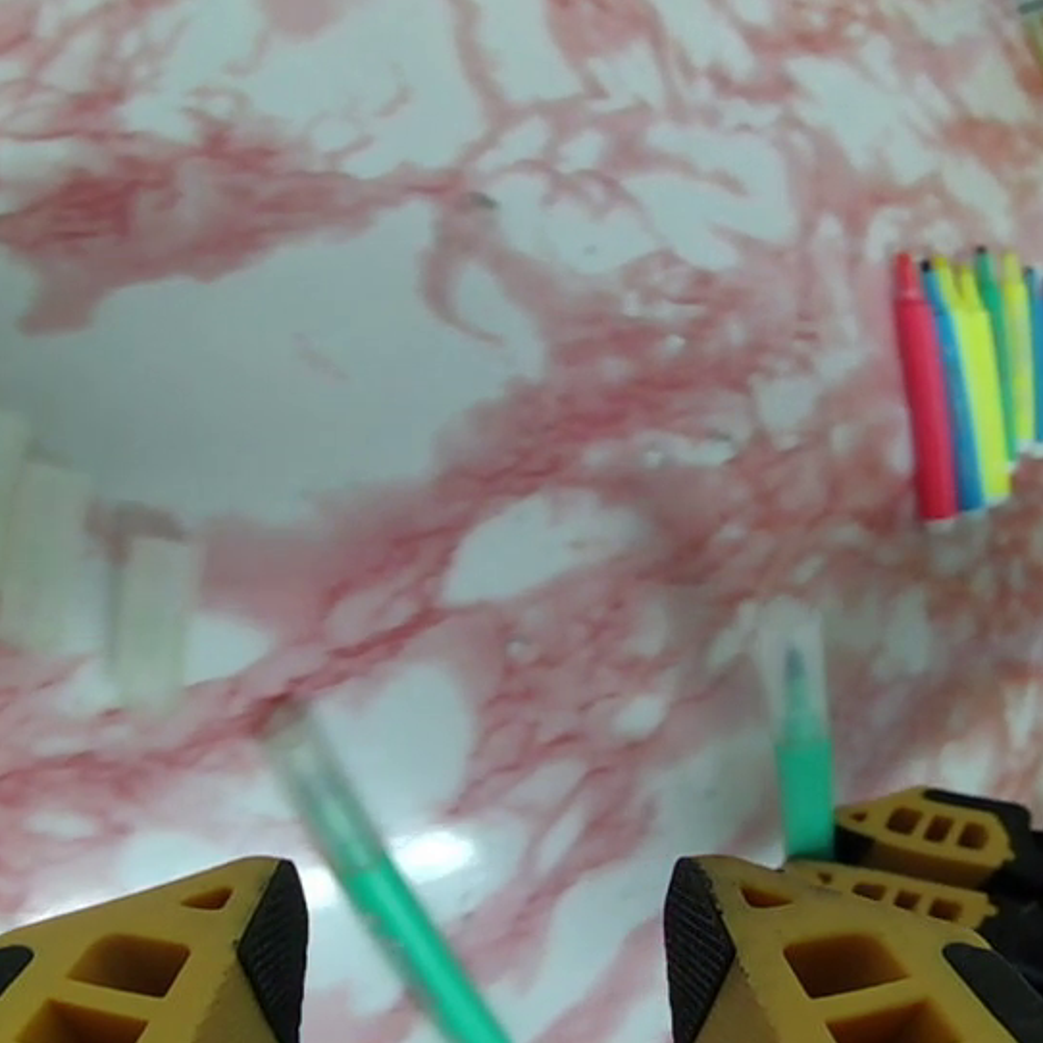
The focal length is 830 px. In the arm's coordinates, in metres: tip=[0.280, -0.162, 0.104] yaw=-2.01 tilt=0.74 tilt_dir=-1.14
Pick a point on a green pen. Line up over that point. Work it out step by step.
Green pen: pixel (320, 791)
Where the gripper would land: (269, 732)
Offset right in the image ≈ 0.012 m
Offset up in the image ≈ -0.015 m
Image right, in the arm's axes = (cos(yaw), sin(yaw)) = (cos(-2.01), sin(-2.01)) = (-0.425, -0.905)
Image up, in the arm's axes = (-sin(yaw), cos(yaw)) = (0.905, -0.425)
Move = offset right × image right + offset up × image up = 0.012 × (-0.425, -0.905) + (-0.015) × (0.905, -0.425) = (-0.019, -0.004) m
Goal = tip + move = (0.280, -0.162) + (-0.019, -0.004) = (0.261, -0.166) m
Distance to move = √((-0.019)² + (-0.004)²) = 0.019 m
Lined up before the move (within 0.02 m)? 0.019 < 0.02, so yes
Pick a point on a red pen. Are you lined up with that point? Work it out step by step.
Red pen: pixel (913, 312)
Where the gripper would land: (269, 732)
Offset right in the image ≈ 0.263 m
Offset up in the image ≈ 0.141 m
Image right, in the arm's axes = (cos(yaw), sin(yaw)) = (cos(-2.01), sin(-2.01)) = (-0.425, -0.905)
Image up, in the arm's axes = (-sin(yaw), cos(yaw)) = (0.905, -0.425)
Move = offset right × image right + offset up × image up = 0.263 × (-0.425, -0.905) + 0.141 × (0.905, -0.425) = (0.016, -0.298) m
Goal = tip + move = (0.280, -0.162) + (0.016, -0.298) = (0.296, -0.460) m
Distance to move = √(0.016² + (-0.298)²) = 0.298 m
Lined up (within 0.02 m)? 0.298 ≥ 0.02, so no
